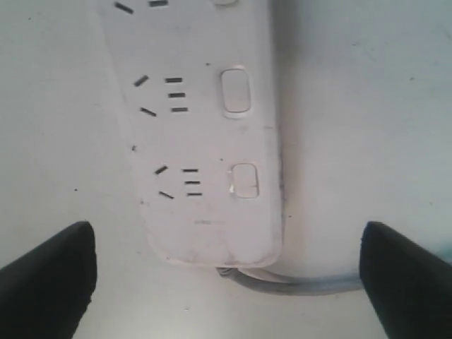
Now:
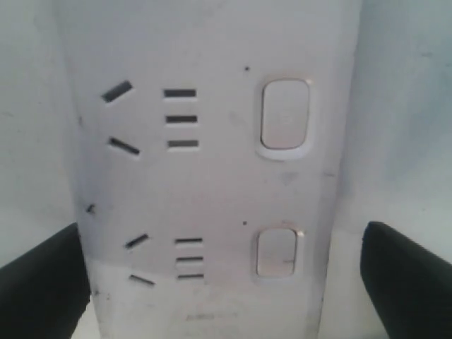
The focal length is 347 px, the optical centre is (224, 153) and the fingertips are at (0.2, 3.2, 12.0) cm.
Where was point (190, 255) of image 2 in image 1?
[192, 180]
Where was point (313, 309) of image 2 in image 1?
[275, 222]
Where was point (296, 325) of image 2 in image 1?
[265, 232]
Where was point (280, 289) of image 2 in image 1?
[251, 206]
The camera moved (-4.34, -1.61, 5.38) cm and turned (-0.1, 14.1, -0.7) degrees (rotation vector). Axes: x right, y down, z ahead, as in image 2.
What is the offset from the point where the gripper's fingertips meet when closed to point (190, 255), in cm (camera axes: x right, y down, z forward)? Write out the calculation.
Same point in image 1: (192, 180)
Lens distortion: small
With the camera's turn undone = (192, 180) rotated by (0.1, -14.1, 0.7) degrees = (102, 180)
Disparity in x = 102 − 190 = -88 px
Pixels from centre = 102 − 224 = -122 px
Depth = (focal length × move right − pixels from centre × move ahead) / disparity = (347 × (-4.34) − (-122) × 5.38) / (-88) = (-1505.98 − (-656.36)) / (-88) = -849.62 / (-88) = 9.7 cm
Right of the camera = (x − centre x) × depth / focal length = (190 − 224) × 9.7 / 347 = -1.0 cm
Down from the camera = (y − centre y) × depth / focal length = (255 − 153) × 9.7 / 347 = 2.9 cm
From the fingertips = (right, down, depth) − fingertips = (-1.0, 2.9, 9.7) − (0.2, 3.2, 12.0) = (-1.2, -0.3, -2.3) cm
Between the fingers? maybe
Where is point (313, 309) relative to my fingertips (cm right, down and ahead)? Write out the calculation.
Same point in image 1: (275, 222)
Lens distortion: small
With the camera's turn undone = (275, 222) rotated by (0.1, -14.1, 0.7) degrees = (188, 221)
Disparity in x = 188 − 313 = -125 px
Pixels from centre = 188 − 224 = -36 px
Depth = (focal length × move right − pixels from centre × move ahead) / disparity = (347 × (-4.34) − (-36) × 5.38) / (-125) = (-1505.98 − (-193.68)) / (-125) = -1312.3 / (-125) = 10.5 cm
Right of the camera = (x − centre x) × depth / focal length = (313 − 224) × 10.5 / 347 = 2.7 cm
Down from the camera = (y − centre y) × depth / focal length = (309 − 153) × 10.5 / 347 = 4.7 cm
From the fingertips = (right, down, depth) − fingertips = (2.7, 4.7, 10.5) − (0.2, 3.2, 12.0) = (2.5, 1.5, -1.5) cm
Between the fingers? maybe
